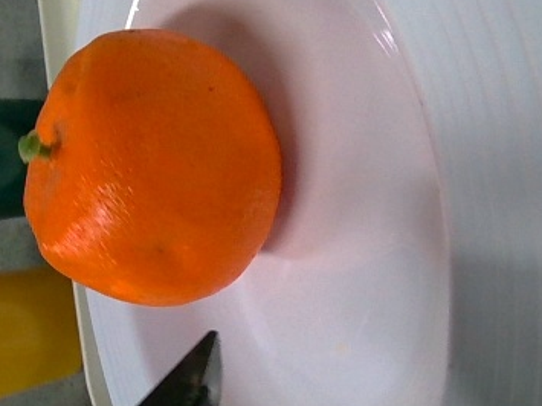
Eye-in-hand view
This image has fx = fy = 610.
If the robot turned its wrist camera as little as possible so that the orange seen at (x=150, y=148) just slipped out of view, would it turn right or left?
Right
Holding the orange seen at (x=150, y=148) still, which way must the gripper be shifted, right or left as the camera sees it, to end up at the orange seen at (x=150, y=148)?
Left
